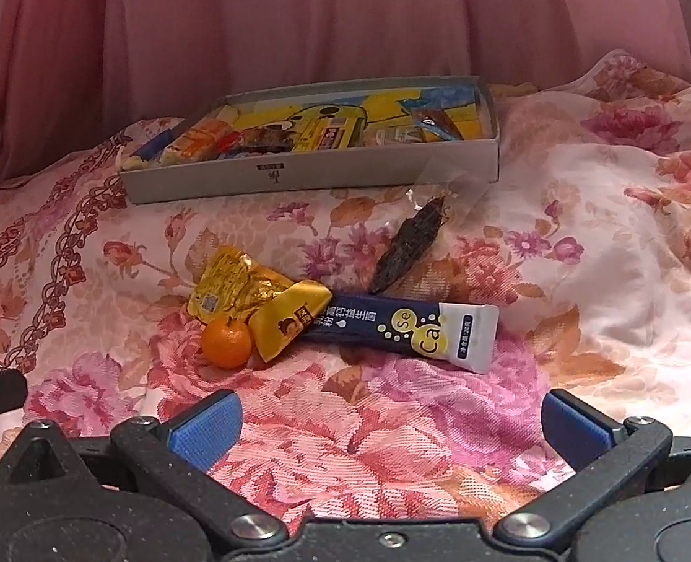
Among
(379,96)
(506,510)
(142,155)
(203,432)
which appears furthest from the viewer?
(379,96)

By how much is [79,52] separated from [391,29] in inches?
20.01

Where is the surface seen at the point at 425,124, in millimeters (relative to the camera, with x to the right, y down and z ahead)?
(68, -135, 381)

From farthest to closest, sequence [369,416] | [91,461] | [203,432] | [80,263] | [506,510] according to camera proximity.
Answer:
[80,263] → [369,416] → [506,510] → [203,432] → [91,461]

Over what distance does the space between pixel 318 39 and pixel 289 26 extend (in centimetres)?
5.4

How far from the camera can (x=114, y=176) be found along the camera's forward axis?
463 mm

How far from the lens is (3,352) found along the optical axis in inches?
12.89

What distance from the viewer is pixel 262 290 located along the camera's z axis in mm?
330

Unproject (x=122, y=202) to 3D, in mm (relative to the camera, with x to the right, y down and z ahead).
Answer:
(-233, -80, 436)

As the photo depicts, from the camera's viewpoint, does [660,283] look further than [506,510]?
Yes

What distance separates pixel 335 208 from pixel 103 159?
0.444 m

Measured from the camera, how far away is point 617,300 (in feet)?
0.928

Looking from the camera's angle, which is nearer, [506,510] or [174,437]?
[174,437]

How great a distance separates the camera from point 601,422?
0.090 metres

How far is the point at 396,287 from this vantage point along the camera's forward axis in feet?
1.064

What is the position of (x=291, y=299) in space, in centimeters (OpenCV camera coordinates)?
(-3.7, 1.2, 31.2)

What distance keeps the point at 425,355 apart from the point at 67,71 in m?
0.719

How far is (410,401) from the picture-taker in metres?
0.270

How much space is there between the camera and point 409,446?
23.9 centimetres

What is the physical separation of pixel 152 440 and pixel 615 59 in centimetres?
54.6

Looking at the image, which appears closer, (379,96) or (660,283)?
(660,283)

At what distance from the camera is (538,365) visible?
0.280m

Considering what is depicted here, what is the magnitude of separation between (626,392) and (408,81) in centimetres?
45.8
